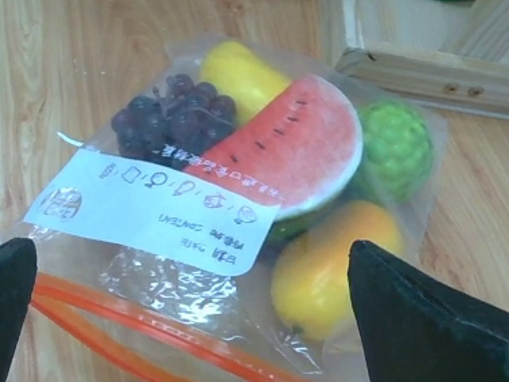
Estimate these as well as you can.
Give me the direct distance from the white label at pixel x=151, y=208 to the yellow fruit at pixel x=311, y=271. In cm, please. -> Approx. 10.7 cm
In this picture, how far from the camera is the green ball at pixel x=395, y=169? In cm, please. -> Approx. 36.0 cm
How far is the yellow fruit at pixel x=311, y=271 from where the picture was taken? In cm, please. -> Approx. 31.9 cm
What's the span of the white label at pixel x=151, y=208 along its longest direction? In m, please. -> Approx. 0.129 m
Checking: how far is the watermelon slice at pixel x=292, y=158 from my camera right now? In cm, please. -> Approx. 32.1 cm
